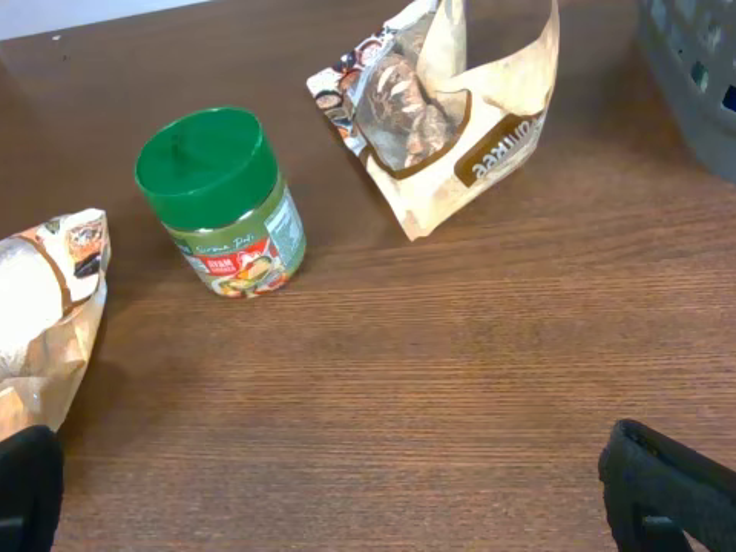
To line the gripper up with the green-lidded jar near [207, 175], it should move 6.7 cm to the left and 1.4 cm up.
In the wrist camera view, aligning the jaws with the pale snack bag near [439, 123] takes a move of 5.1 cm to the right and 2.4 cm up.
To be level with the green-lidded jar near [207, 175], the gripper must still advance 15.5 cm.
